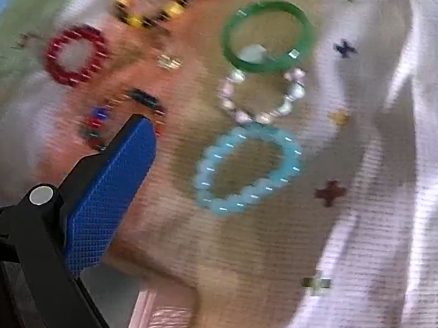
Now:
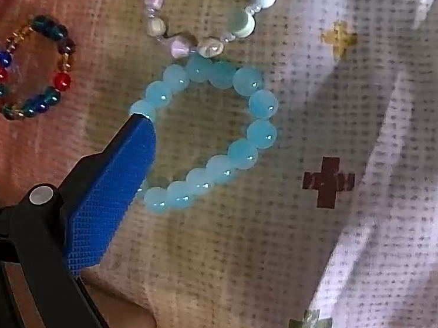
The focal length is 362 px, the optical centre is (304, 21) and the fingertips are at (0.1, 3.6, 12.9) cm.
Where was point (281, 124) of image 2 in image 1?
[302, 163]
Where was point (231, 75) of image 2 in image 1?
[273, 134]
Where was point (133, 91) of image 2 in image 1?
[207, 142]
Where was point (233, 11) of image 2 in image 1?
[276, 99]
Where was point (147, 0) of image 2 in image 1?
[219, 89]
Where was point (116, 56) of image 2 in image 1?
[195, 121]
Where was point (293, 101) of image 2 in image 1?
[309, 151]
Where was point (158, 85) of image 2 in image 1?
[225, 138]
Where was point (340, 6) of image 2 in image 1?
[340, 99]
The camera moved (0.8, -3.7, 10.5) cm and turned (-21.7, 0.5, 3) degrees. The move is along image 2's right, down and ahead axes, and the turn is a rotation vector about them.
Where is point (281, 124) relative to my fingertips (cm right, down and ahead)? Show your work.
In image 1: (302, 163)
Lens distortion: too large to triangulate
Estimated depth ~ 13.7 cm
Right of the camera = (x - centre x) * depth / focal length = (281 - 304) * 13.7 / 362 = -0.9 cm
Down from the camera = (y - centre y) * depth / focal length = (124 - 21) * 13.7 / 362 = 3.9 cm
Offset = (right, down, depth) - fingertips = (-0.9, 3.9, 13.7) - (0.1, 3.6, 12.9) = (-1.0, 0.3, 0.8) cm
Between the fingers? maybe
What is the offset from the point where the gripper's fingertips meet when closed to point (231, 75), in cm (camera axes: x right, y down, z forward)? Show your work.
In image 1: (273, 134)
Lens distortion: small
With the camera's turn undone = (273, 134) rotated by (21.7, -0.5, -3) degrees = (273, -5)
Parallax in y = -5 - 75 = -80 px
Pixels from centre = -5 - 21 = -26 px
Depth = (focal length * move down - pixels from centre * move ahead) / parallax = (362 * (-3.7) - (-26) * 10.5) / (-80) = (-1339.4 - (-273)) / (-80) = -1066.4 / (-80) = 13.3 cm
Right of the camera = (x - centre x) * depth / focal length = (231 - 304) * 13.3 / 362 = -2.7 cm
Down from the camera = (y - centre y) * depth / focal length = (75 - 21) * 13.3 / 362 = 2.0 cm
Offset = (right, down, depth) - fingertips = (-2.7, 2.0, 13.3) - (0.1, 3.6, 12.9) = (-2.8, -1.6, 0.4) cm
Between the fingers? maybe
